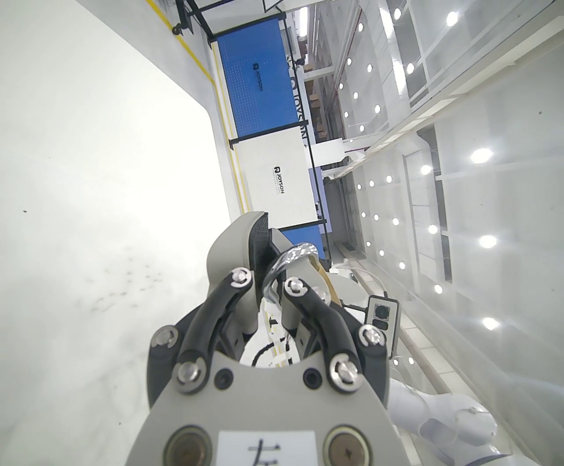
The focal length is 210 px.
Depth-wise, of pixel [62, 344] and pixel [436, 160], the nearer is pixel [62, 344].
Depth-wise, of pixel [240, 94] and pixel [75, 294], the nearer is pixel [75, 294].
Depth-wise, of pixel [457, 356] and pixel [381, 181], the nearer is pixel [457, 356].
Seen from the camera, pixel [409, 334] lies at a depth of 8.2 m.
